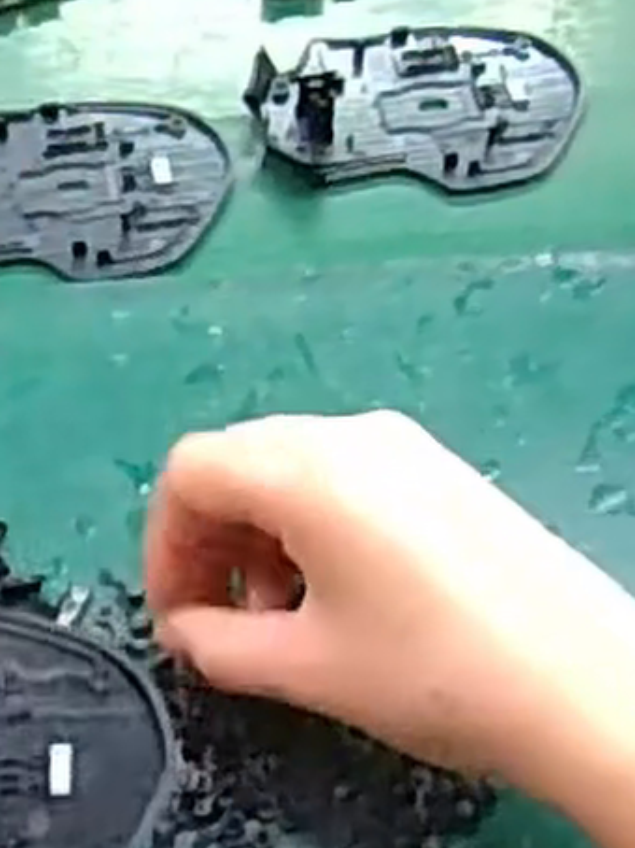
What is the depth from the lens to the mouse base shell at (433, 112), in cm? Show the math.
Opposite edges: (244, 101), (582, 114)
Real span across the line of sight ≈ 11.9 cm
Apparent span = √((582 - 244)² + (114 - 101)²) = 338 px
Focal length ≈ 1490 px
Distance = focal length × real span / apparent span = 1490 × 11.9 / 338 = 52.5 cm
